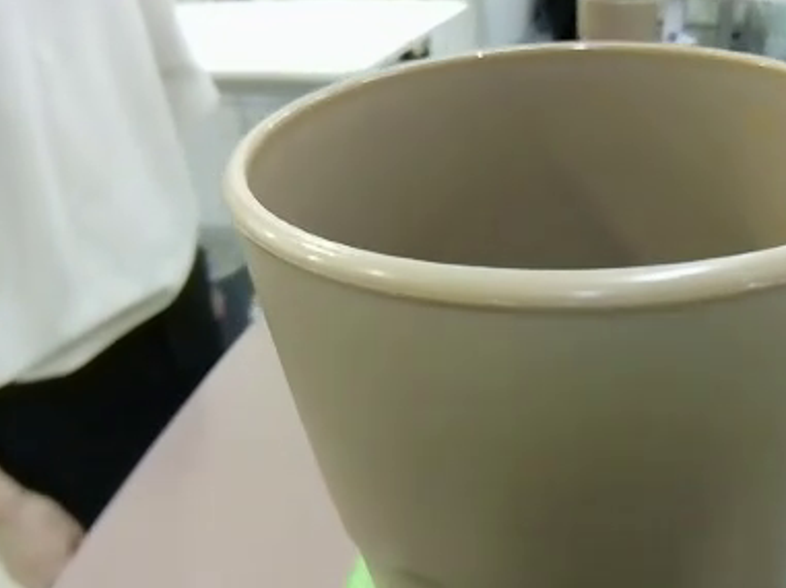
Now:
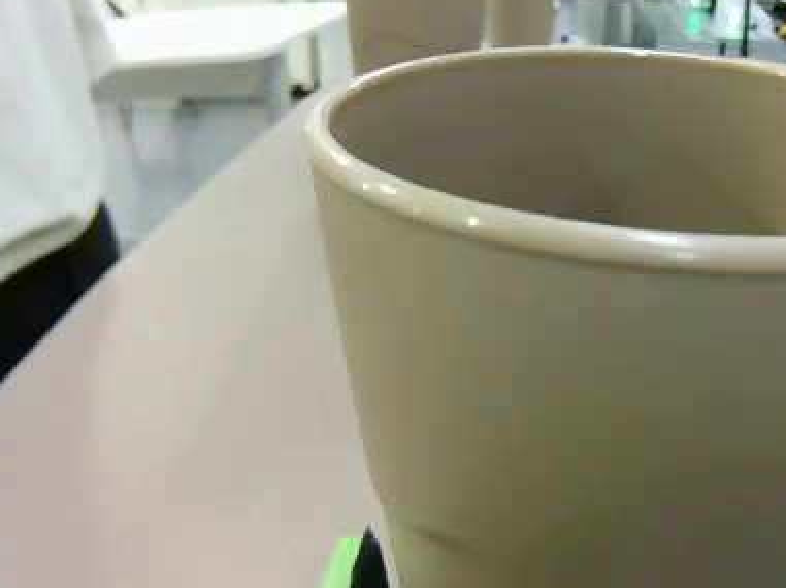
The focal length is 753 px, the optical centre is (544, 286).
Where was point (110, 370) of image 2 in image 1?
[197, 512]
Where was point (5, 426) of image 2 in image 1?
[105, 562]
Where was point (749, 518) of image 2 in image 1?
on the gripper
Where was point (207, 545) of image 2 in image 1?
out of view
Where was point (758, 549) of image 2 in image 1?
on the gripper
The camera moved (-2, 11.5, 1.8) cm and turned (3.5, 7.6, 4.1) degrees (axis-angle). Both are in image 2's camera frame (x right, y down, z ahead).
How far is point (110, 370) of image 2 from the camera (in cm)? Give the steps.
Match in image 1: (197, 512)
Lens distortion: too large to triangulate
Depth by eye ≈ 30.3 cm
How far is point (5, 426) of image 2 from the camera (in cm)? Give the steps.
Match in image 1: (105, 562)
Lens distortion: too large to triangulate
Depth by eye ≈ 26.1 cm
